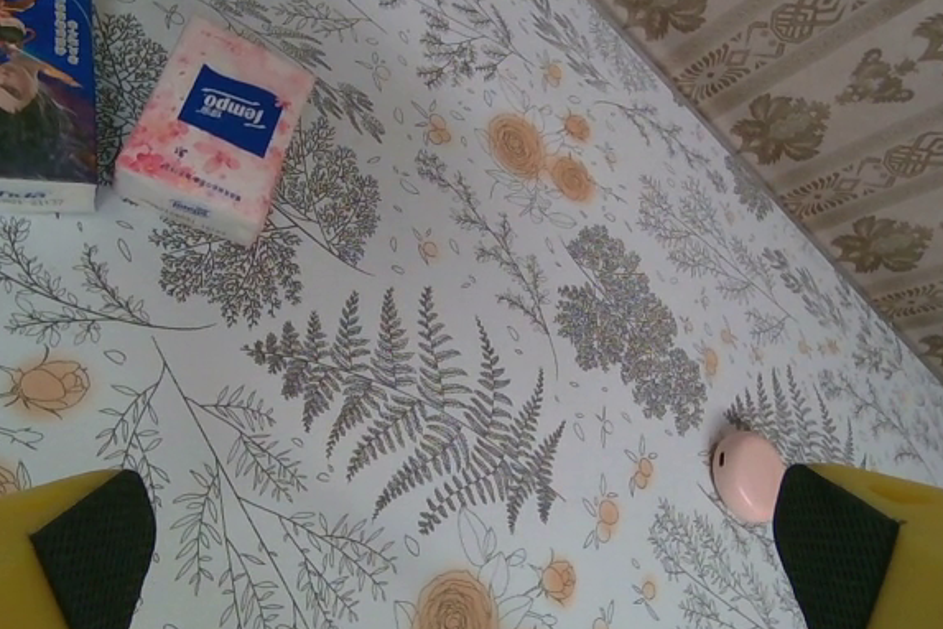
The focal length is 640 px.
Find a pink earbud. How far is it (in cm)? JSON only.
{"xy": [746, 460], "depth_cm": 35.4}
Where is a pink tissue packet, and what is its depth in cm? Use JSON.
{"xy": [201, 158], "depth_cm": 22.9}
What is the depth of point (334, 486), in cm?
24.6
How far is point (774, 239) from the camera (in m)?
0.482
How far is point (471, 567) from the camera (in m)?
0.267
